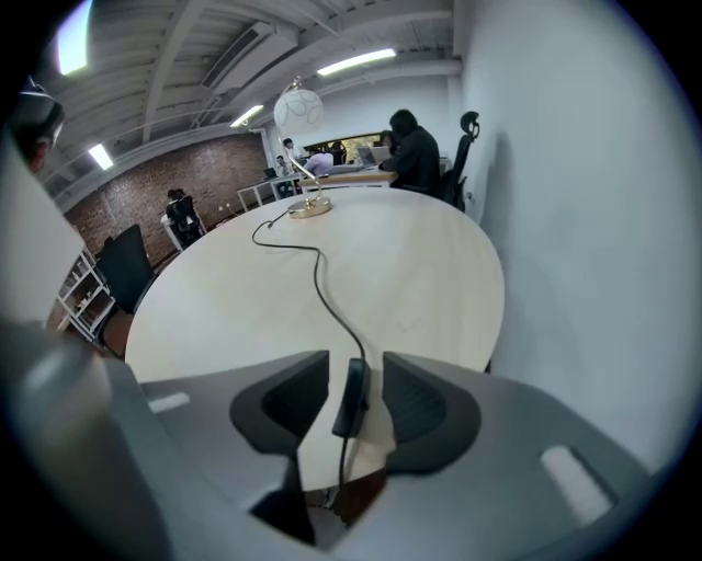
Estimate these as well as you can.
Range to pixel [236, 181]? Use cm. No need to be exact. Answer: Close to 404 centimetres.
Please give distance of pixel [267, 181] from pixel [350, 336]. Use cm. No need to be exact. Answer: roughly 381 centimetres
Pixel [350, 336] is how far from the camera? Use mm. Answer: It's 170 millimetres away.
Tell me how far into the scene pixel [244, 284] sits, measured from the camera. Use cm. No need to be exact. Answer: Around 27 centimetres.
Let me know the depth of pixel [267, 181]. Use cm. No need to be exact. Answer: Its depth is about 287 centimetres.
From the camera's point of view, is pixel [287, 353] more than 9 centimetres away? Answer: Yes
